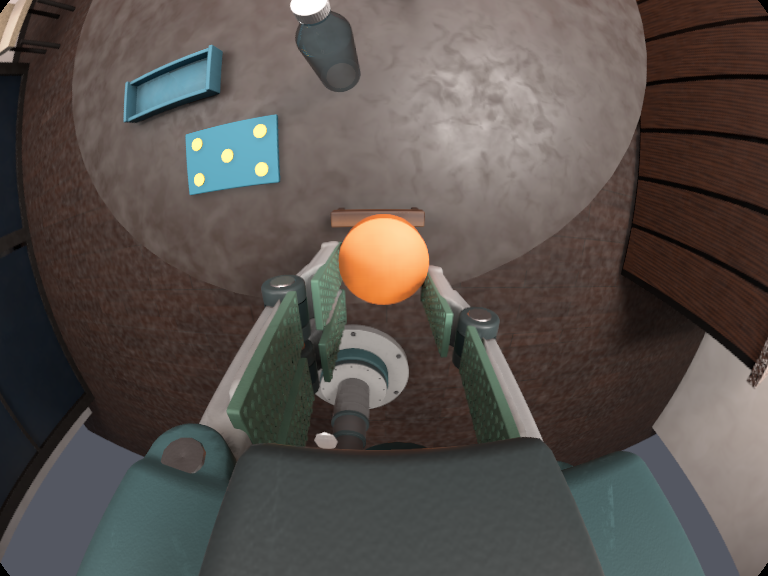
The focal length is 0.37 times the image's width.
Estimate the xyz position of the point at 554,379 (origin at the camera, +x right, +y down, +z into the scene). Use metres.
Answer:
(1.118, 0.600, 1.570)

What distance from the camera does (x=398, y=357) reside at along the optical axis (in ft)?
4.503

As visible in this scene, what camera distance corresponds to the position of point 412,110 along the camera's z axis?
332 millimetres

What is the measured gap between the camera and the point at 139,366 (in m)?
1.508

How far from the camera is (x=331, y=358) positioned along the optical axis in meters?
0.147

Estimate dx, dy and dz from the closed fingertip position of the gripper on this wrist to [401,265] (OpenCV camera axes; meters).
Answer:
(0.011, -0.020, -0.005)

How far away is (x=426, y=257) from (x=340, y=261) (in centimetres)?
5.3

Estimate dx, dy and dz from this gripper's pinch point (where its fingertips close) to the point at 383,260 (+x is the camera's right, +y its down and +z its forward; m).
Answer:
(0.000, -0.023, -0.006)

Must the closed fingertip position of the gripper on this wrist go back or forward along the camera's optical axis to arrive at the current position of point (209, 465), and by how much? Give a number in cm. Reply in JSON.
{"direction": "back", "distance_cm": 13.7}

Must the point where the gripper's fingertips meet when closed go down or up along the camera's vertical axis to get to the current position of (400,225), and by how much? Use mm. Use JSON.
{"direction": "up", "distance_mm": 43}

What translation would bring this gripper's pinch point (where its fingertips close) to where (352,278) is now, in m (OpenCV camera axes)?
(-0.019, -0.012, -0.001)

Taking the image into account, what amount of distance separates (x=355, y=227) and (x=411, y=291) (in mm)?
53

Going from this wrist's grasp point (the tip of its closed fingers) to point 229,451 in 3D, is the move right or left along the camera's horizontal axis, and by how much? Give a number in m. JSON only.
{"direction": "left", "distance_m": 0.030}

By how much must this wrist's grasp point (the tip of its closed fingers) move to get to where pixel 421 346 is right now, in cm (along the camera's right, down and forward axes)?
(19.1, 29.1, 124.4)

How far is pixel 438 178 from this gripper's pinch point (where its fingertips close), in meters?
0.264

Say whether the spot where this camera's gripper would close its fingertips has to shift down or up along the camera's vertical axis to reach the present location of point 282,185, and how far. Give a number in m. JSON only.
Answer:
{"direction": "up", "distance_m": 0.152}

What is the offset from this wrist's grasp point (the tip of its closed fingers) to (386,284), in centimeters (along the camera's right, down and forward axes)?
(0.2, -0.8, 0.0)

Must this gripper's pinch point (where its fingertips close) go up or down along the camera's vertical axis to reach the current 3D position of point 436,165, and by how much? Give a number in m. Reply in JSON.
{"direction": "up", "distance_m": 0.176}

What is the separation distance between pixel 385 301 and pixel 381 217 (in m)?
0.053

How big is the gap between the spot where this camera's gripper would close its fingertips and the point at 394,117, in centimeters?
28.6
